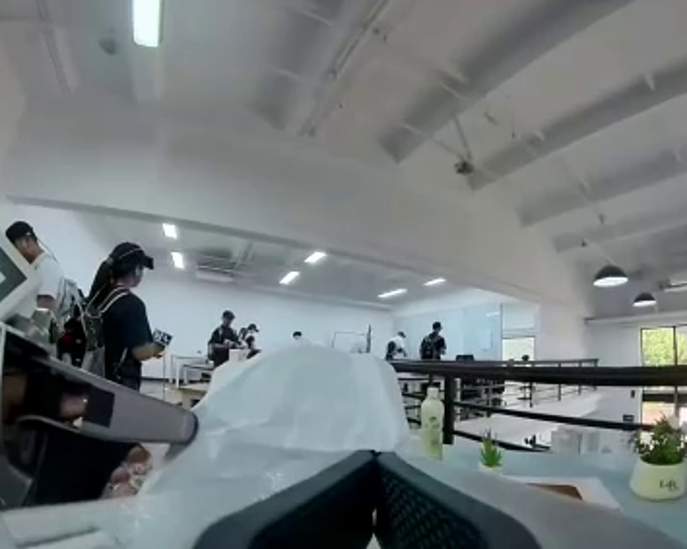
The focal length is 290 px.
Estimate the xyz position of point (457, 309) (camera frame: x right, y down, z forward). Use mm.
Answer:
(2297, 686, 5653)

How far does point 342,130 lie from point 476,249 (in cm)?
258.6

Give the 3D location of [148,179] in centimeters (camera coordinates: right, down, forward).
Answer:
(-191.3, -95.7, 264.8)

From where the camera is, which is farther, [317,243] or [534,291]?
[534,291]

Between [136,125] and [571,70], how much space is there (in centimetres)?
440.0

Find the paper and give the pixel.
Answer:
(274, 398)

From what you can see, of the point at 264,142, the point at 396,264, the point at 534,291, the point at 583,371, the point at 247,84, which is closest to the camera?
the point at 583,371

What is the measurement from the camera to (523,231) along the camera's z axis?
489.5 centimetres

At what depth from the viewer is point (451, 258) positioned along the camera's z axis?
13.126ft

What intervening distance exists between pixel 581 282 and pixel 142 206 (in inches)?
312.69

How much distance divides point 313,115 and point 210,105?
111.4cm

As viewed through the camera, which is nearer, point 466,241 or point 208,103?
point 208,103

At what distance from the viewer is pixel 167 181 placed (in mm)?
2718

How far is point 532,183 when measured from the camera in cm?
398.4

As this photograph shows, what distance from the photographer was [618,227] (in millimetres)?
4097

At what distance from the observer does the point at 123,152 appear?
8.519 ft

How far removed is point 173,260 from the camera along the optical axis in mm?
6030

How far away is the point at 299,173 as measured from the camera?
10.871 ft
